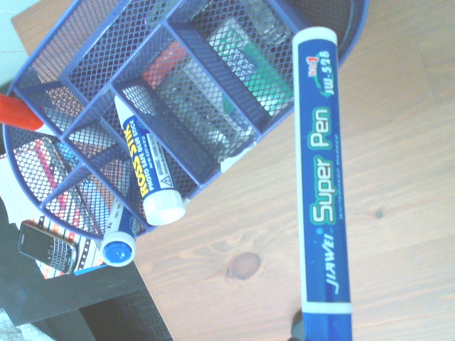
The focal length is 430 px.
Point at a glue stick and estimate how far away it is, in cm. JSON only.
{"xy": [146, 174], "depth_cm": 22.6}
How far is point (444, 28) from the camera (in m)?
0.273
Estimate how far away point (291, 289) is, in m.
0.356
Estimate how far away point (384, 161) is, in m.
0.306
